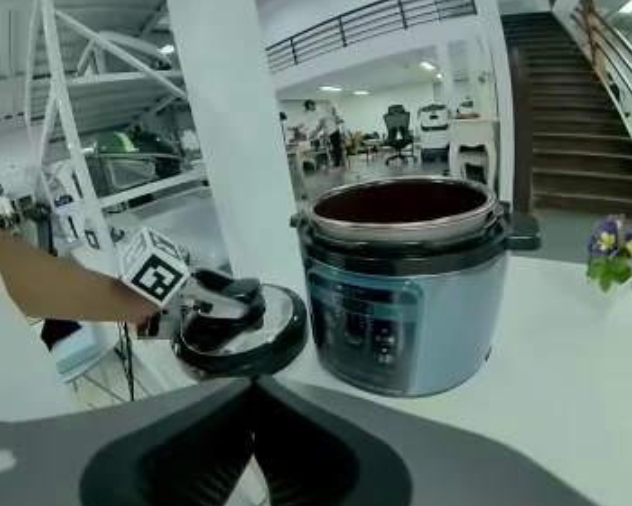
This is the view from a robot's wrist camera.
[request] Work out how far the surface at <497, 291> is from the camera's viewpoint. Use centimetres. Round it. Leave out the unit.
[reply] 26
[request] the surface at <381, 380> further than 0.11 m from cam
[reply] yes
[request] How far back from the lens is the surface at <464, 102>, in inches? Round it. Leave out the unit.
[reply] 177
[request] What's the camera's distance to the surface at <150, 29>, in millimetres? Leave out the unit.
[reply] 1018
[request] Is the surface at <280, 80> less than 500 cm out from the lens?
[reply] no
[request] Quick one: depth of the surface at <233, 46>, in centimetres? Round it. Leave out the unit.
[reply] 80
